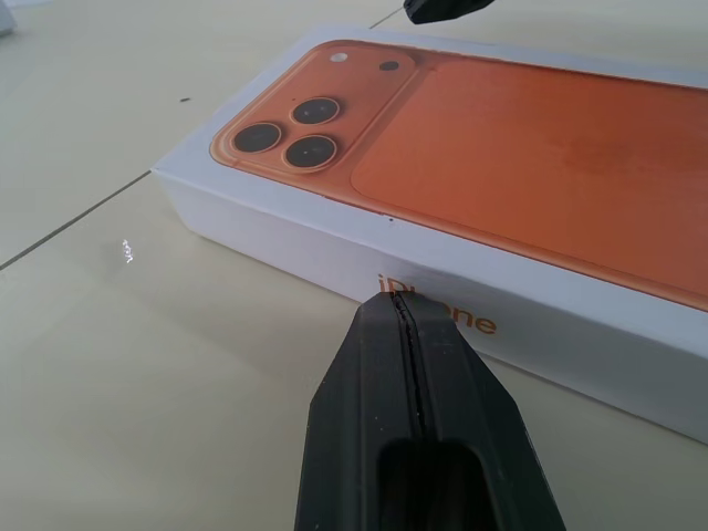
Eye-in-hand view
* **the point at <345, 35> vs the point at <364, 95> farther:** point at <345, 35>
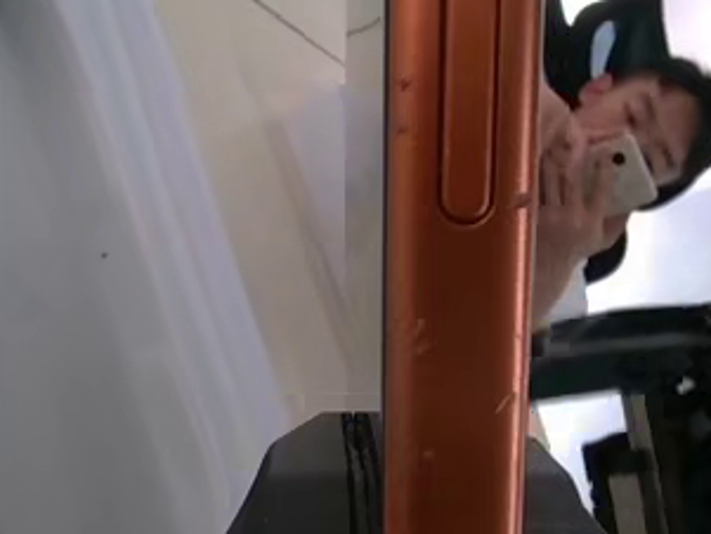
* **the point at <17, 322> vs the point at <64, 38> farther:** point at <64, 38>
